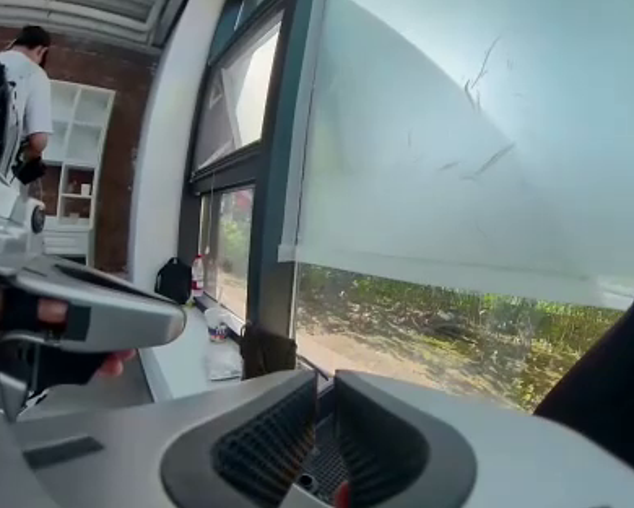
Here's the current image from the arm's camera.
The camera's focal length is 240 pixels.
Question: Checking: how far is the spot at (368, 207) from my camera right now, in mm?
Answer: 554 mm

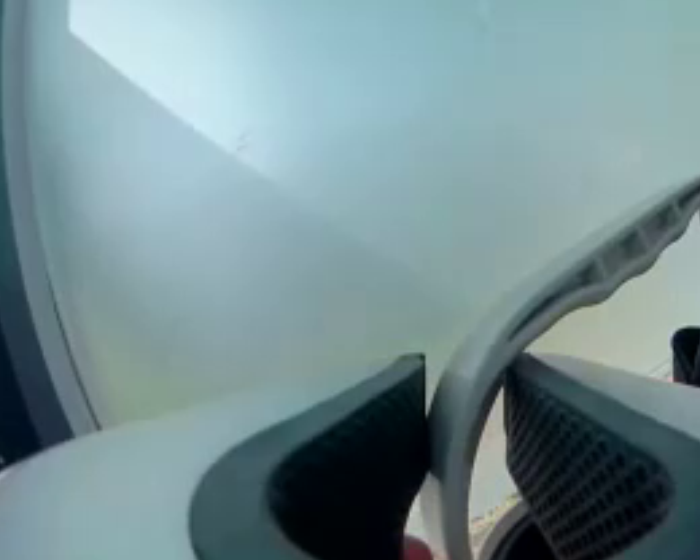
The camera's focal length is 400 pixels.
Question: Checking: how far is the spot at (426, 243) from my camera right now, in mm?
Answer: 559 mm

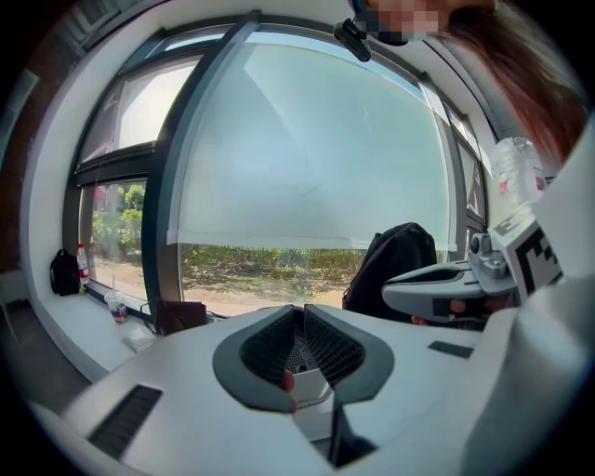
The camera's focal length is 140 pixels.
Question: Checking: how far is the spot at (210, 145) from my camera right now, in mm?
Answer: 448 mm

